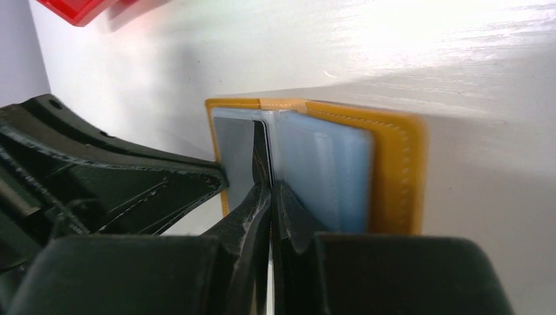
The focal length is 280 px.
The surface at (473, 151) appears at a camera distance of 0.102 meters.
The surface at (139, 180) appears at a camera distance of 0.165 meters.
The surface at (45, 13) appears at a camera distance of 0.420 meters.
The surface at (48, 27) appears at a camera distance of 0.426 meters.
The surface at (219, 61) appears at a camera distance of 0.183 meters.
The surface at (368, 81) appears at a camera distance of 0.122 meters.
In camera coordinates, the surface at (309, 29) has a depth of 0.135 meters.
